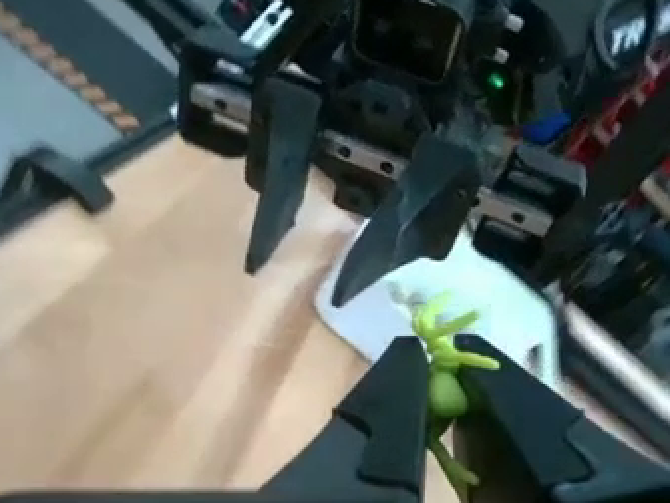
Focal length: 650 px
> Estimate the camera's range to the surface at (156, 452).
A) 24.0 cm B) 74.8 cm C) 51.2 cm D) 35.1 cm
D
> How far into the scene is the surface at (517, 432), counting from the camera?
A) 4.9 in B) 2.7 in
B
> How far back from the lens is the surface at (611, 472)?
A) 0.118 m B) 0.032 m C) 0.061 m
C
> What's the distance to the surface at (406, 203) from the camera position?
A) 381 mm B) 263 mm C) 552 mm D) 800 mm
B
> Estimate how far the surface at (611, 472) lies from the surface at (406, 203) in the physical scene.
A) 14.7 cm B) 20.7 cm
B
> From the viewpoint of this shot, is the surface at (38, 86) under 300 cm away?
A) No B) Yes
B
